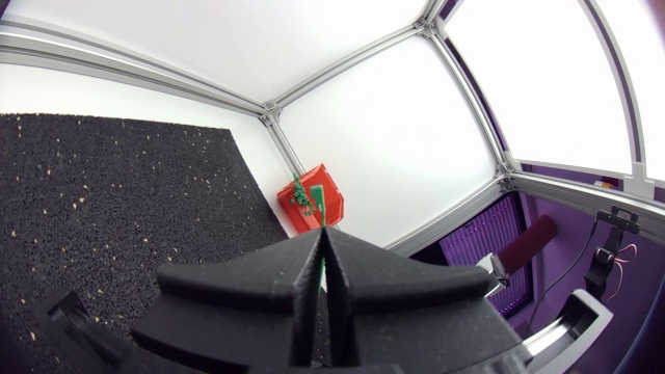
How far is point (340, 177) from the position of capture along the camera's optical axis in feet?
2.919

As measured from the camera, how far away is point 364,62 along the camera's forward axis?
0.830 m

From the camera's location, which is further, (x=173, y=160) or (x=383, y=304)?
(x=173, y=160)

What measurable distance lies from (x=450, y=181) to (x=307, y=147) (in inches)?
22.97

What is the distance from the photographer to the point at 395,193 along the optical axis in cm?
86.9

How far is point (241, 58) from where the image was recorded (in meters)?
0.498

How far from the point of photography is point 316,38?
1.973ft

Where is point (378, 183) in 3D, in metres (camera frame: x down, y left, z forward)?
(0.052, -0.212, 0.873)

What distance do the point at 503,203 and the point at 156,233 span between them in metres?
3.301

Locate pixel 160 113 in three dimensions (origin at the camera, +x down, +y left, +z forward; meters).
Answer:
(-0.093, 0.270, 0.318)

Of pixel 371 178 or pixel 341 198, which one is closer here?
pixel 341 198

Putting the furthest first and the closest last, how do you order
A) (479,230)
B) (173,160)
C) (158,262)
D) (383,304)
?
(479,230) → (173,160) → (158,262) → (383,304)

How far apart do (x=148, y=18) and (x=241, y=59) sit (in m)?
0.294

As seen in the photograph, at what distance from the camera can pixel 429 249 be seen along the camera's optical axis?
1862mm

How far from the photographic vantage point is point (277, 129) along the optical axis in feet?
2.857

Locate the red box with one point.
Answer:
[311, 197]

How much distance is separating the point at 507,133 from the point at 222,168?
93.5cm

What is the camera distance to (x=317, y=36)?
592 mm
